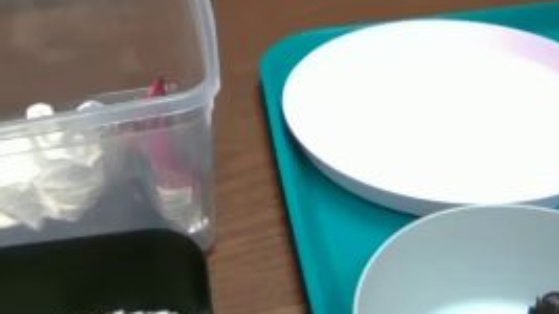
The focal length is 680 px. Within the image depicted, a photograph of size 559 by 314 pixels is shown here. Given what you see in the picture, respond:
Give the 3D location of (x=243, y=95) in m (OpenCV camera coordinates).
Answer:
(-0.024, -0.041, 0.447)

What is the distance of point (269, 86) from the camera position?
43.4cm

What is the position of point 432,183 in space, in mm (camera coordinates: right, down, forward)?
(77, 12, 362)

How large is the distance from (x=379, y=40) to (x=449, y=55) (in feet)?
0.147

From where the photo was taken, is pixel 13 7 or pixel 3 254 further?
pixel 13 7

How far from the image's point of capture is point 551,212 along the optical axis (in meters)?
0.276

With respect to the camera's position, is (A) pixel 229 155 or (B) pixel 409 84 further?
(B) pixel 409 84

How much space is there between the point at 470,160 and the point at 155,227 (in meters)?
0.172

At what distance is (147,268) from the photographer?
0.958 ft

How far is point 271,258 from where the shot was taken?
33.2cm

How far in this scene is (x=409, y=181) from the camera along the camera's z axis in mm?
365

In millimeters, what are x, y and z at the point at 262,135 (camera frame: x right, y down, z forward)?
(-11, -14, 412)

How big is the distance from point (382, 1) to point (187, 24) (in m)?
0.234

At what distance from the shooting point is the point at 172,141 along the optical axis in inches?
10.94

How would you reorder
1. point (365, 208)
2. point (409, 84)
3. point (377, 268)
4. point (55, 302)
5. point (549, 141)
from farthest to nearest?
point (409, 84), point (549, 141), point (365, 208), point (55, 302), point (377, 268)

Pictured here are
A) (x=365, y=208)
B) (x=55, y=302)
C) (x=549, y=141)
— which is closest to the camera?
(x=55, y=302)

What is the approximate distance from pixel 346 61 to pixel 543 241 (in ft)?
0.645

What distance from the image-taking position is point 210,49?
0.294m

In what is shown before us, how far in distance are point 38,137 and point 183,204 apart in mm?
75

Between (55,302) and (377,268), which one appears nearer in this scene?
(377,268)

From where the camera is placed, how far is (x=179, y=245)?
0.931ft

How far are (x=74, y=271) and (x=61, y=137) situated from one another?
0.202 feet

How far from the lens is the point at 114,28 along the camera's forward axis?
0.422 m
